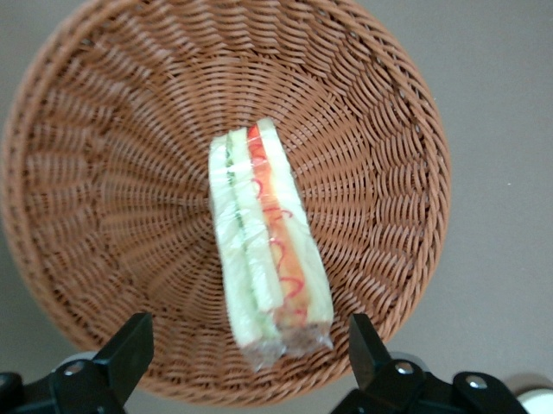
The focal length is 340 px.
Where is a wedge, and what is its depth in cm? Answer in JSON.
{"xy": [263, 268], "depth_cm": 15.8}
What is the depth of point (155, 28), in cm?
21.9
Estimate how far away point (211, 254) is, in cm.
26.4
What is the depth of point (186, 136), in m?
0.253
